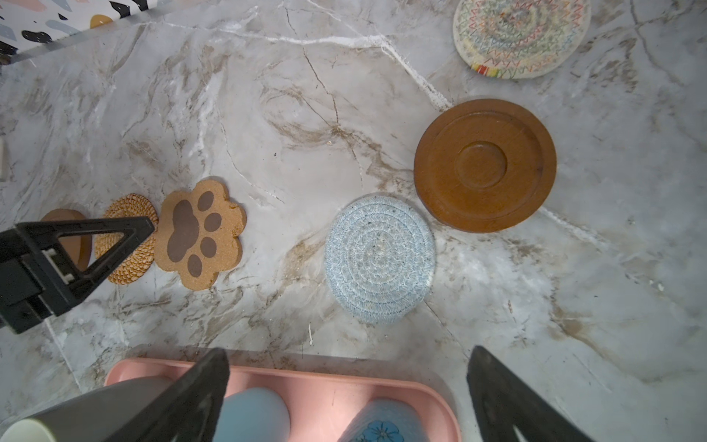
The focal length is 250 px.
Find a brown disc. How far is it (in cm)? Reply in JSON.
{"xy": [484, 155], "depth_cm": 21.4}
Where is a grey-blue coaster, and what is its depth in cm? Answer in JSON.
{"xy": [379, 251], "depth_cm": 22.7}
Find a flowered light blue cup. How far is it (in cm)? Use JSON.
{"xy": [386, 421], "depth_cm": 16.2}
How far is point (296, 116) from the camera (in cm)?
27.6
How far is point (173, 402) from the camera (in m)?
0.067
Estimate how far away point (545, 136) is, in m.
0.199
